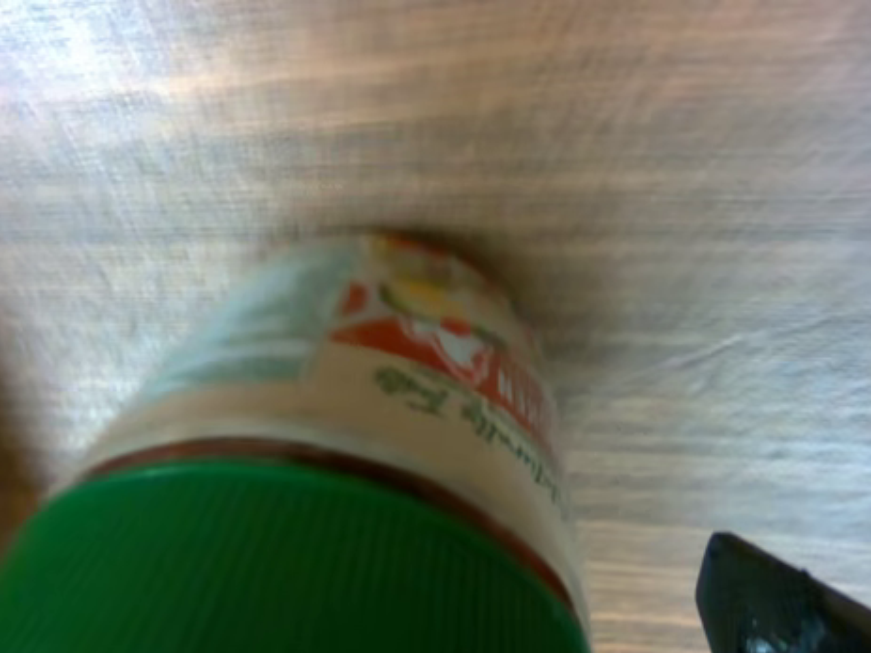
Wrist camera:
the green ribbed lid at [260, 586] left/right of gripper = Left
